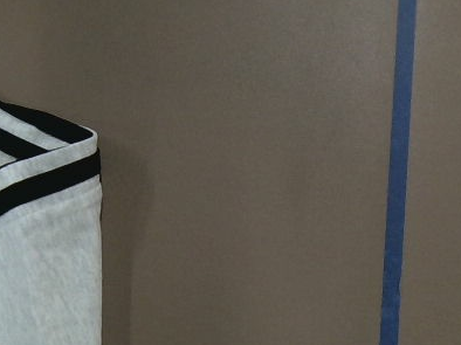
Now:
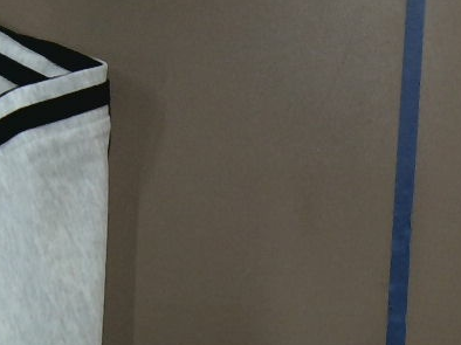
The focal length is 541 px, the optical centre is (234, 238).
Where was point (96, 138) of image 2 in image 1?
[89, 208]
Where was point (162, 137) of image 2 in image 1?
[153, 202]
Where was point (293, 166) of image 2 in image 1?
[282, 227]
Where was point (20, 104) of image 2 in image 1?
[13, 179]
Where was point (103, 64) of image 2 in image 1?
[93, 135]
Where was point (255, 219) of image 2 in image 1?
[247, 280]
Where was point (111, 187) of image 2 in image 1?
[105, 253]
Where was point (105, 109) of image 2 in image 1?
[97, 178]
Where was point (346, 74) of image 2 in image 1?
[331, 135]
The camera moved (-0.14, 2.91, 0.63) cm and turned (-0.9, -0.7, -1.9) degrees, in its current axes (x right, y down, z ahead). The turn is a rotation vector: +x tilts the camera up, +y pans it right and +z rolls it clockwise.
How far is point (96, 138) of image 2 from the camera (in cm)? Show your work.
Same point in image 1: (89, 208)
Lens distortion: small
With the camera's turn undone = (89, 208) rotated by (0.9, 0.7, 1.9) degrees = (97, 195)
Parallax in y = 195 - 138 = 57 px
Pixels from centre = 195 - 238 = -43 px
Depth = (focal length * move down - pixels from centre * move ahead) / parallax = (541 * 2.91 - (-43) * 0.63) / 57 = (1574.31 - (-27.09)) / 57 = 1601.4 / 57 = 28.1 cm
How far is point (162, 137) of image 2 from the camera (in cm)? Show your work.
Same point in image 1: (153, 202)
Lens distortion: small
With the camera's turn undone = (153, 202) rotated by (0.9, 0.7, 1.9) degrees = (161, 191)
Parallax in y = 191 - 137 = 54 px
Pixels from centre = 191 - 238 = -47 px
Depth = (focal length * move down - pixels from centre * move ahead) / parallax = (541 * 2.91 - (-47) * 0.63) / 54 = (1574.31 - (-29.61)) / 54 = 1603.92 / 54 = 29.7 cm
